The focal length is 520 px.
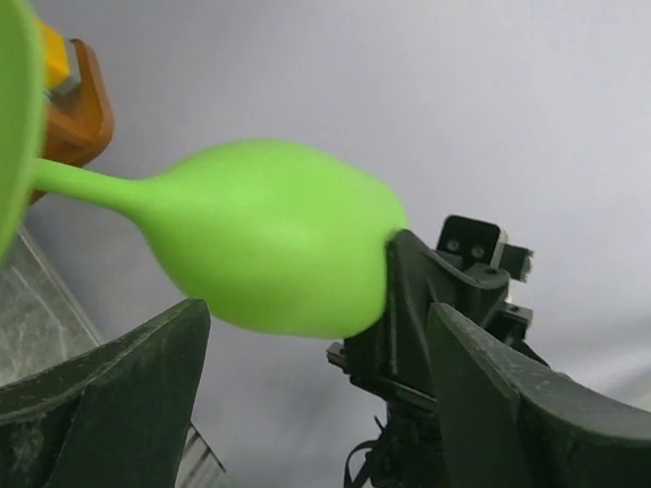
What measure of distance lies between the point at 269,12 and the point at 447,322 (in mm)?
589

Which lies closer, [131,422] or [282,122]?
[131,422]

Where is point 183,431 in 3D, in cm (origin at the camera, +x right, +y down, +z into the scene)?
(-3.5, 4.6, 12.6)

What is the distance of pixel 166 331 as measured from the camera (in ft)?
0.390

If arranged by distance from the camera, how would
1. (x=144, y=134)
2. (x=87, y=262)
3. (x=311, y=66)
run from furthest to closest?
1. (x=87, y=262)
2. (x=144, y=134)
3. (x=311, y=66)

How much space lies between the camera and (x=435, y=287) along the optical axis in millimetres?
249

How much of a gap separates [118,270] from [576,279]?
2.029 feet

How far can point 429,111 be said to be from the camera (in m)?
0.631

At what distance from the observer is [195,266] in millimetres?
173

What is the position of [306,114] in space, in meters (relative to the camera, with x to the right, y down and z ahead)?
(-0.023, -0.160, 0.644)

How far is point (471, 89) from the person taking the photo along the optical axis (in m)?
0.621

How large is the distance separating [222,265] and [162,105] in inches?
21.76

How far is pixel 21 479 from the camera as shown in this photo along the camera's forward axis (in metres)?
0.063

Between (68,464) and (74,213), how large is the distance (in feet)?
2.345

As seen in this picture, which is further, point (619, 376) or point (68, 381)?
point (619, 376)

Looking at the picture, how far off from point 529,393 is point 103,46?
71.6 centimetres

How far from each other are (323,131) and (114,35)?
29.2 cm

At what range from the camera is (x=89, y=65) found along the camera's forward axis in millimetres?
397

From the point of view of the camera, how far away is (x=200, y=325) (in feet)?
0.463

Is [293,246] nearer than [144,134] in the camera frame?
Yes

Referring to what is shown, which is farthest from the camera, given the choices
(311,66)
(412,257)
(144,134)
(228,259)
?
(144,134)

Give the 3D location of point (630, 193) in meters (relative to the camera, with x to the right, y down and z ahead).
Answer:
(0.385, -0.063, 0.641)

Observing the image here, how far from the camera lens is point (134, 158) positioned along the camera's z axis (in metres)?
0.685
